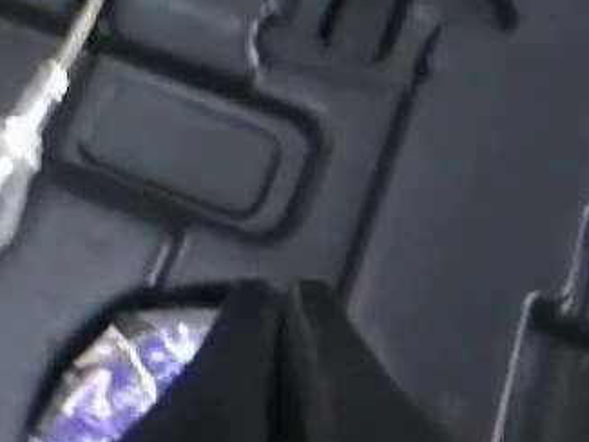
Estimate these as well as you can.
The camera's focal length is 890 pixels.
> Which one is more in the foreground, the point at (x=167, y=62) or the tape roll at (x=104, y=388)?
The tape roll at (x=104, y=388)
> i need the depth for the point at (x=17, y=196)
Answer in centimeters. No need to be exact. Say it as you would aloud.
Seventeen centimetres
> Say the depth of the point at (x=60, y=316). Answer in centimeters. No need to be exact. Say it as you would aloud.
Sixteen centimetres
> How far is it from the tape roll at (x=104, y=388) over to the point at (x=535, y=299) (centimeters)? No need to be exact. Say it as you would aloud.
Eight centimetres
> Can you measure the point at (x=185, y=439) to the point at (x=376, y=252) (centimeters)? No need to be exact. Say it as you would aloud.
Ten centimetres
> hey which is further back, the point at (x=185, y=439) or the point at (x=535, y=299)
The point at (x=535, y=299)
